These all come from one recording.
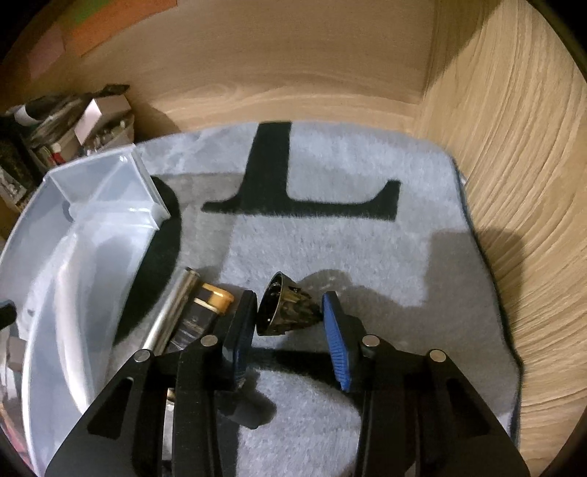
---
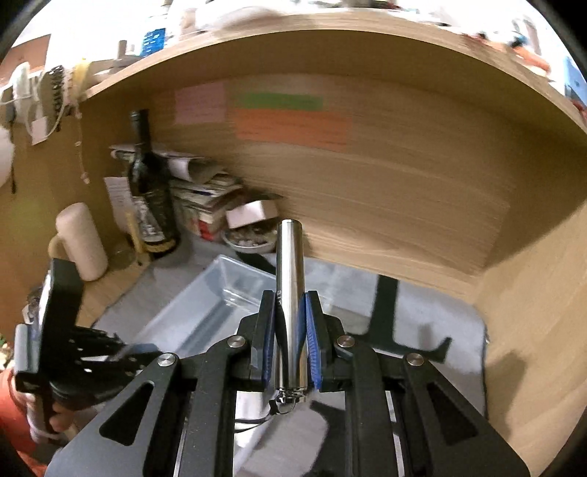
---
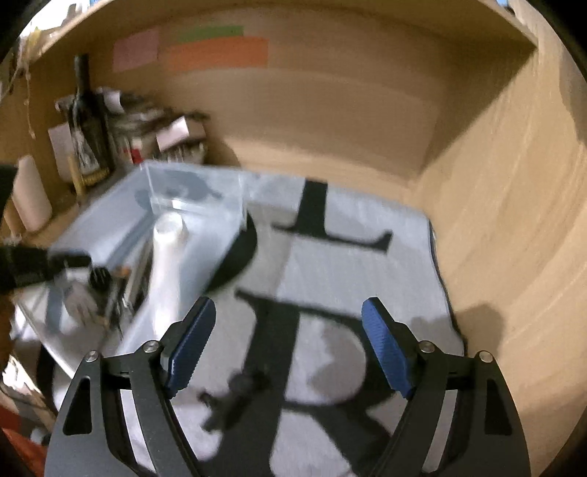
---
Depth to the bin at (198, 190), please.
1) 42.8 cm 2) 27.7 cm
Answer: 2
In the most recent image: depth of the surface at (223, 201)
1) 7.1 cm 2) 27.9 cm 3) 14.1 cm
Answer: 2
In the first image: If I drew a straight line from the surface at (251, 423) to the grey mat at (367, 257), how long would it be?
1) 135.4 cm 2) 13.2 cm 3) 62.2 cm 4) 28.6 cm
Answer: 2
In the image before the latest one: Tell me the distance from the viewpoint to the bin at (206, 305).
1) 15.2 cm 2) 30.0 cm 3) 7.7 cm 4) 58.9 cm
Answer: 2
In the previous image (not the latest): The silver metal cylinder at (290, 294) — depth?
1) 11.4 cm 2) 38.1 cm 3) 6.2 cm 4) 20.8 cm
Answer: 1
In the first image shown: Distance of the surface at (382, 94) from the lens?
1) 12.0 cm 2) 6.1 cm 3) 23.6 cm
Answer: 3
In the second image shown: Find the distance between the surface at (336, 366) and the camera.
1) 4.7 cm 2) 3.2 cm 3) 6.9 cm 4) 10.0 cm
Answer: 3
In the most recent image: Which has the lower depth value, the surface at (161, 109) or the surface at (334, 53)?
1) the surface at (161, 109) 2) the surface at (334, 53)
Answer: 2
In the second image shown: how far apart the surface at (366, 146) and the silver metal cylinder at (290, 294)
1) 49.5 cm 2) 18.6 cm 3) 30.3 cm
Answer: 3
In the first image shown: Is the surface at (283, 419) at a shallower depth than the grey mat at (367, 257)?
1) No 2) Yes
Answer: 2
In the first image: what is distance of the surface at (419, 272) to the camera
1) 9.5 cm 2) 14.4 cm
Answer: 2
